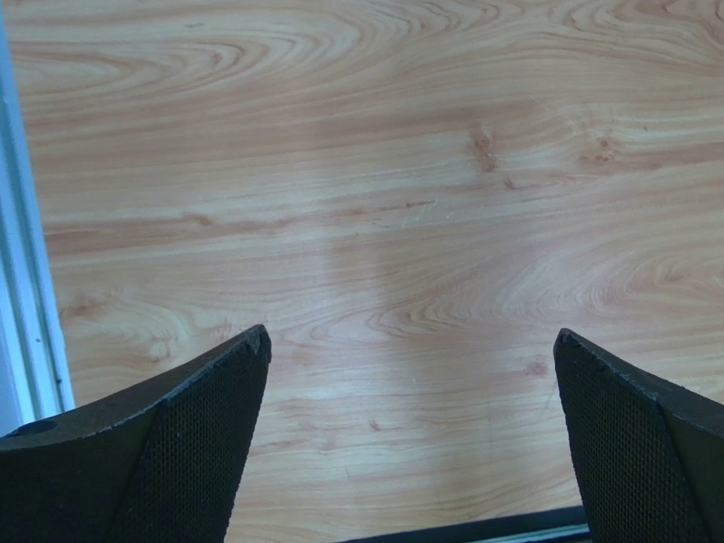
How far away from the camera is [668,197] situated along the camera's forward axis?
35.1cm

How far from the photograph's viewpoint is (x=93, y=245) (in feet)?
1.225

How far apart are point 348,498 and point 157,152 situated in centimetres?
29.3

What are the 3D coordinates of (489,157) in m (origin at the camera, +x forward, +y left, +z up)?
(0.355, -0.095, 0.084)

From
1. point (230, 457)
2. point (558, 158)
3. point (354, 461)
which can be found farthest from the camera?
point (354, 461)

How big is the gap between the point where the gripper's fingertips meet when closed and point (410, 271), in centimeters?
21.8

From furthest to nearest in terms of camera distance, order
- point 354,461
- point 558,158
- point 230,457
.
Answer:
point 354,461 → point 558,158 → point 230,457

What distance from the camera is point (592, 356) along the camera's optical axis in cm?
11.2

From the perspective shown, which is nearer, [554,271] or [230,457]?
[230,457]

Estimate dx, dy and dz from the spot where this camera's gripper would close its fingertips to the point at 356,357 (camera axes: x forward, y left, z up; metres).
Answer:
(0.222, 0.018, -0.044)

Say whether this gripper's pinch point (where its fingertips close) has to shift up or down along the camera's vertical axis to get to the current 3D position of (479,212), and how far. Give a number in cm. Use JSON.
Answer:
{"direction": "up", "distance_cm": 6.4}

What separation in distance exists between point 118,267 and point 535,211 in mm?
310

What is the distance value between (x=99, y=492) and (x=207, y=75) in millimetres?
342

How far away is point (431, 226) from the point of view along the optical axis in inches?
14.20

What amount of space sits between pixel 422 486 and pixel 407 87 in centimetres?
30.1

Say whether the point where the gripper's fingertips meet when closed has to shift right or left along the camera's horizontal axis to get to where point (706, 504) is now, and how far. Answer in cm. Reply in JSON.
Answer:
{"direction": "right", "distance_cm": 3.5}

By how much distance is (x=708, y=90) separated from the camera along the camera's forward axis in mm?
344

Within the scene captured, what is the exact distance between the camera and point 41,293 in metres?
0.383

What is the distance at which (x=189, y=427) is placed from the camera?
0.325ft

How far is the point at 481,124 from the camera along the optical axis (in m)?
0.354

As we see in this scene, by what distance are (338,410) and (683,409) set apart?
1.030ft

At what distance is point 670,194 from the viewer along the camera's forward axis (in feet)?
1.150

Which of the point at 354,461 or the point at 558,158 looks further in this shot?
the point at 354,461

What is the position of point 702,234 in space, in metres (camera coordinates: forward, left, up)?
(0.351, -0.263, 0.028)

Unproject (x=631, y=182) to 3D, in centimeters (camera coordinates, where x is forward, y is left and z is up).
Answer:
(35.1, -20.5, 6.8)

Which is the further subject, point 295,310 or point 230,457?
point 295,310

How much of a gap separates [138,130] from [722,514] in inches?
15.41
